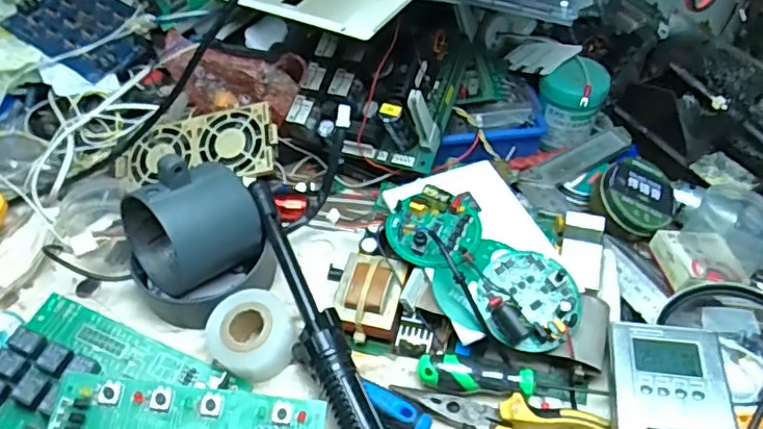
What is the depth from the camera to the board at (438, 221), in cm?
46.9
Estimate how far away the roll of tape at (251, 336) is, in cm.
44.0
